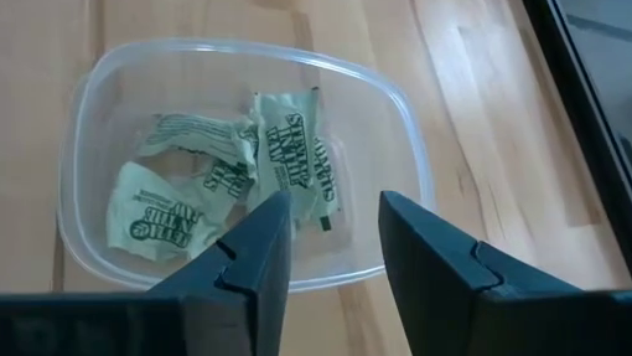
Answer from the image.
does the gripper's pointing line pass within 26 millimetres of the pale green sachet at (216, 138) Nope.
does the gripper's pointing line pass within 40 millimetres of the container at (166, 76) Nope.
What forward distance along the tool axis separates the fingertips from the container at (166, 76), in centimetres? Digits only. 10.3
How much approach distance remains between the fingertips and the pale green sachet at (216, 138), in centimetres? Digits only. 7.0
